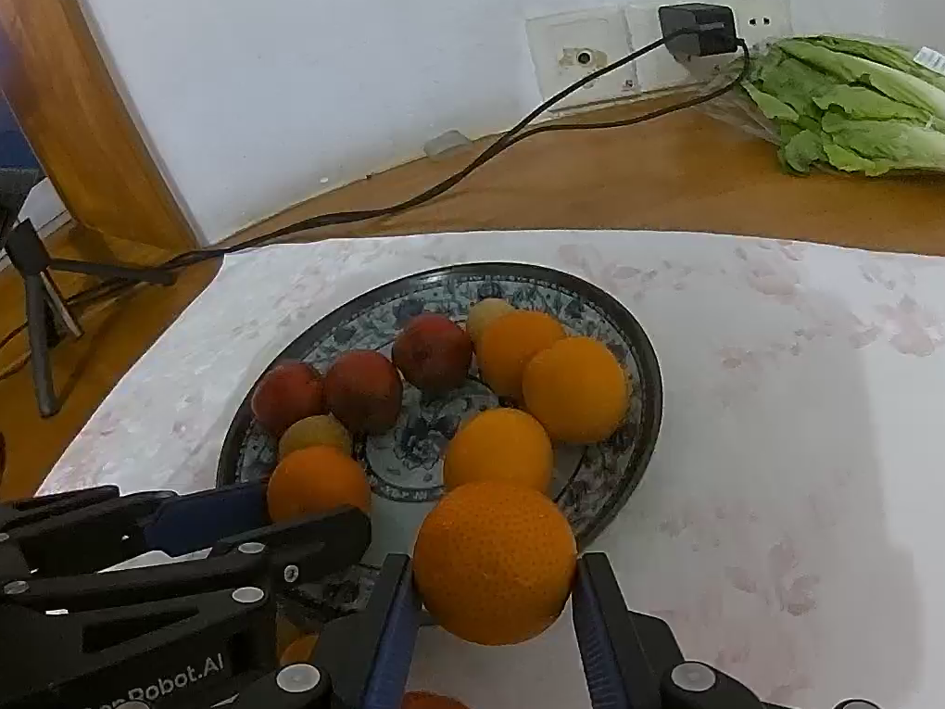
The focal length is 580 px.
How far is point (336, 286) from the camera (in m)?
0.324
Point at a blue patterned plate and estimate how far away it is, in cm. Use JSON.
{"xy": [593, 480], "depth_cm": 18.1}
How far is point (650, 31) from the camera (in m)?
0.402
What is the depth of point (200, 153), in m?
0.398
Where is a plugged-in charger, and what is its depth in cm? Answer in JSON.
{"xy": [696, 29], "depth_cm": 34.4}
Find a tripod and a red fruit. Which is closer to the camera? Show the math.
Tripod: pixel (47, 317), depth ≈ 36.4 cm
Red fruit: pixel (434, 350), depth ≈ 21.3 cm
Compare the depths: 21.3 < 36.4
Closer to the camera: red fruit
